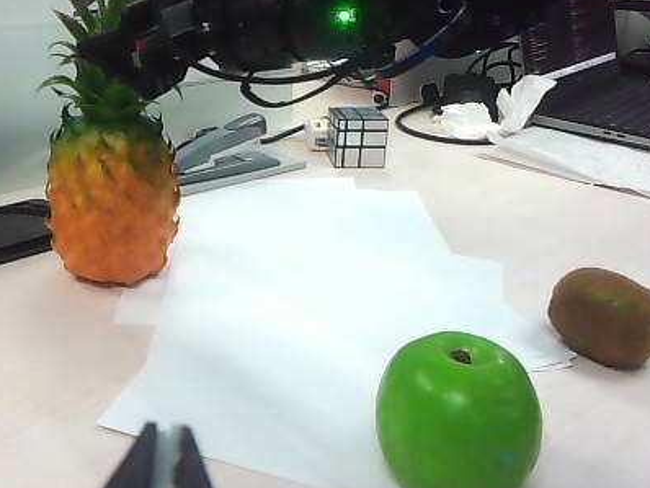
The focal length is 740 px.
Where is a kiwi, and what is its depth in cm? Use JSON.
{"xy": [608, 317], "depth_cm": 46.2}
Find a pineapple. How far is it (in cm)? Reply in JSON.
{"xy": [111, 167], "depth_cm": 52.0}
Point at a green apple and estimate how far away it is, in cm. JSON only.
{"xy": [459, 412], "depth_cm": 33.7}
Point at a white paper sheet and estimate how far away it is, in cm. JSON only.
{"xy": [296, 289], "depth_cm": 55.6}
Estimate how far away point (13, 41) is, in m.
0.717
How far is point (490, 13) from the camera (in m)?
0.384
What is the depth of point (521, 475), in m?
0.343
